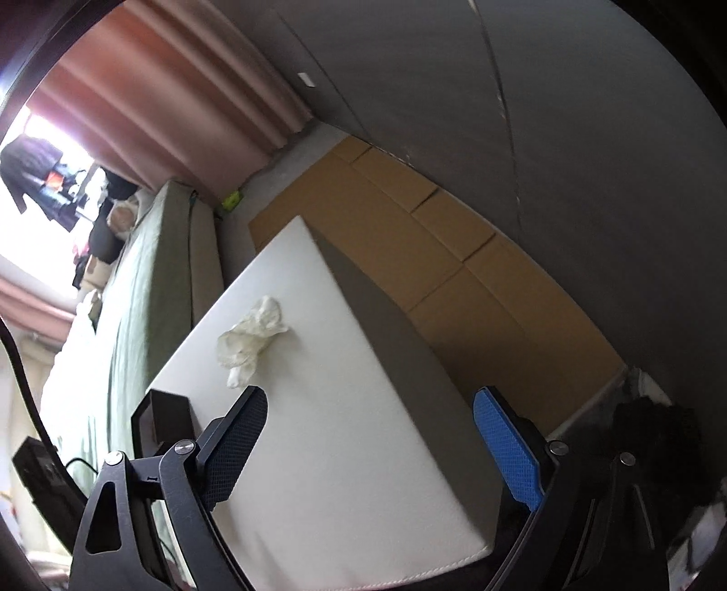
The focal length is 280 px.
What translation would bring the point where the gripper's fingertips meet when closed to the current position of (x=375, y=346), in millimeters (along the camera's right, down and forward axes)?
(5, -11, 80)

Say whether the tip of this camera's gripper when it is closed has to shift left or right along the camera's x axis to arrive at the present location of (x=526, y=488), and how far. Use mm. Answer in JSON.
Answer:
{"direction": "right", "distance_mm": 45}

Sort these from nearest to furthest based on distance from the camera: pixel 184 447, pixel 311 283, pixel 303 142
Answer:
pixel 184 447 → pixel 311 283 → pixel 303 142

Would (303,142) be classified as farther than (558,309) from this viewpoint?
Yes

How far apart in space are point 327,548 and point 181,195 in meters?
1.552

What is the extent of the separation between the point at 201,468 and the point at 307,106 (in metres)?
1.726

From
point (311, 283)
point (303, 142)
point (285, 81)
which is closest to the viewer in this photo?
point (311, 283)

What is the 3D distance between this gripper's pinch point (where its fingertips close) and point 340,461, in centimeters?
9.3

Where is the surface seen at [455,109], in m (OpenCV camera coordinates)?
(0.164, -0.375, 0.399)

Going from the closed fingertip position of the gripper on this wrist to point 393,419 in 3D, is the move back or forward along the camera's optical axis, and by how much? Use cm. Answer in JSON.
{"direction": "forward", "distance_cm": 4.7}

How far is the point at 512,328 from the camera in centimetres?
55.3

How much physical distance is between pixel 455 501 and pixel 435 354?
49.0 centimetres

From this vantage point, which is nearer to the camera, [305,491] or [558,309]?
[305,491]

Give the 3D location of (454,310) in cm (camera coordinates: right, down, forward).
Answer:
(20.2, -0.5, 63.1)

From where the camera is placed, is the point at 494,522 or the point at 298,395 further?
the point at 298,395

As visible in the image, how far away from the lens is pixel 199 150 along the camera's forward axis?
3.659ft

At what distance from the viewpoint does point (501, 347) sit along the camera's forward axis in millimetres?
550

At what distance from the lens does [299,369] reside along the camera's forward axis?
0.762ft

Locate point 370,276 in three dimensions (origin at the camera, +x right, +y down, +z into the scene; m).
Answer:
(0.010, -0.103, 0.785)

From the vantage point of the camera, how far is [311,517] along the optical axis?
0.581 feet

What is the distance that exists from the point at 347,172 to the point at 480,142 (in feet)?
2.327

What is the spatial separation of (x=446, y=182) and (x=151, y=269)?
3.003ft

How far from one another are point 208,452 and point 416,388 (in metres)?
0.183

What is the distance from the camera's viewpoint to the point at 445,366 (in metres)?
0.594

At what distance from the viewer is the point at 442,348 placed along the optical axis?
614mm

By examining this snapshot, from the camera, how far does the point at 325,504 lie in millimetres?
177

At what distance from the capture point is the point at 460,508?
0.133 metres
